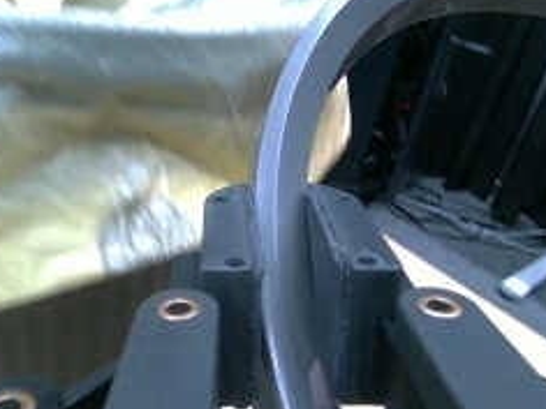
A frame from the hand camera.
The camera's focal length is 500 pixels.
Can you estimate how far point (336, 255) is from point (447, 195) in millimetres? Just the number.
=> 2331
Can you estimate how far point (410, 220) is from point (466, 21) in millimetres? Just the number.
=> 783
Can you estimate how far point (234, 239) is from point (246, 257) in millimetres? Just the number.
=> 6
depth from camera for point (246, 257)
Give it in millimetres. Just the number.
=> 76
